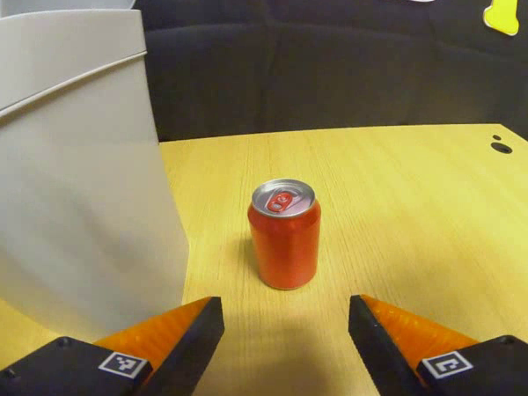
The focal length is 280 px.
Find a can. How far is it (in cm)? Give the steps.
Location: (282, 214)
Edge pixels: (252, 234), (319, 234)
Span in the image = 319 - 252 = 67 px
Physical span: about 5.8 cm
Depth = focal length * physical span / span in the image = 280 * 5.8 / 67 = 24.2 cm
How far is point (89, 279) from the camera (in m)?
0.118
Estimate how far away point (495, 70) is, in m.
0.501
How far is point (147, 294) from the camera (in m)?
0.186
